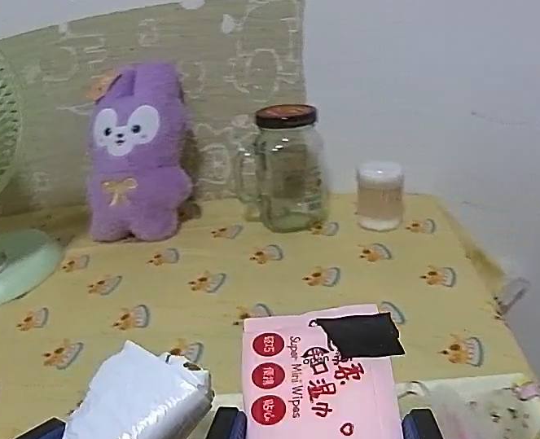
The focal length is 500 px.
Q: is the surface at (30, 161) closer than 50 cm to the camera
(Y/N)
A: N
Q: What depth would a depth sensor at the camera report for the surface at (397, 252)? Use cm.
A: 53.1 cm
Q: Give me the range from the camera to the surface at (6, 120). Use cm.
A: 44.7 cm
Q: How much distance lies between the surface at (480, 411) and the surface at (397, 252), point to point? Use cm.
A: 32.2 cm
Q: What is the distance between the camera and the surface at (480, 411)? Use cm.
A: 21.7 cm
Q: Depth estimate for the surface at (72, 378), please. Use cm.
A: 38.9 cm
